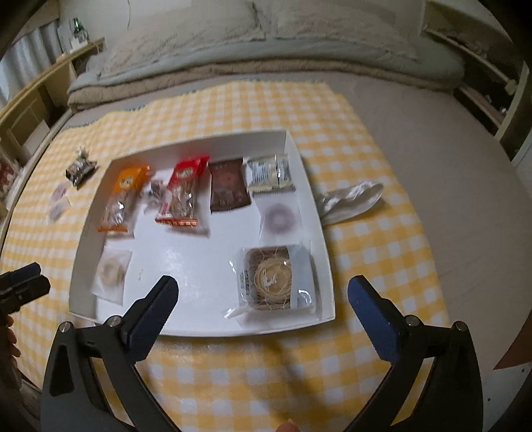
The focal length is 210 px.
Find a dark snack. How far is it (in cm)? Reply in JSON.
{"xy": [228, 186], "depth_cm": 27.7}
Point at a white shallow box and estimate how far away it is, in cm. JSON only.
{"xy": [196, 260], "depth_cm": 23.2}
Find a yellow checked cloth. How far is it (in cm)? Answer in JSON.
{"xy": [316, 375], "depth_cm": 15.7}
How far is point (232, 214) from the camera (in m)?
0.262
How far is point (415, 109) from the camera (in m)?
0.459
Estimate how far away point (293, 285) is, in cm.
18.4
